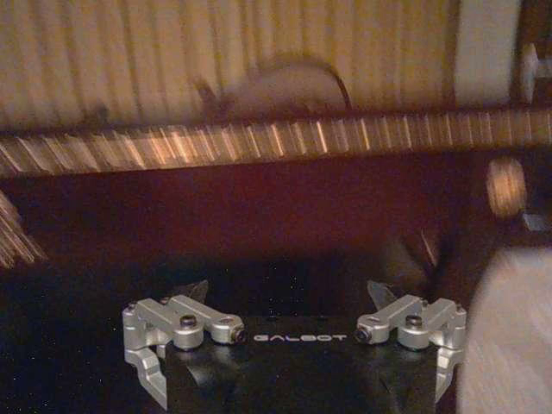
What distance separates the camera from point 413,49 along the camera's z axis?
211.0 centimetres

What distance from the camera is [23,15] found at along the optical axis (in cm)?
178.5

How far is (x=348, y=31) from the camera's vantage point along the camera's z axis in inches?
80.98

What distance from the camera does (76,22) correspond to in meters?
1.82

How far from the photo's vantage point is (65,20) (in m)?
1.82

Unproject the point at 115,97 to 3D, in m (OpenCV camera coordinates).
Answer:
(-0.921, -0.654, 1.965)

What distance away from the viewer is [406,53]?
211.5 centimetres

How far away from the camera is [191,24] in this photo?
6.292ft

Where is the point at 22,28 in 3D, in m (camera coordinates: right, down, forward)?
(-1.337, -0.972, 1.795)

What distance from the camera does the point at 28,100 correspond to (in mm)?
1902

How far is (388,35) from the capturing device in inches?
82.00
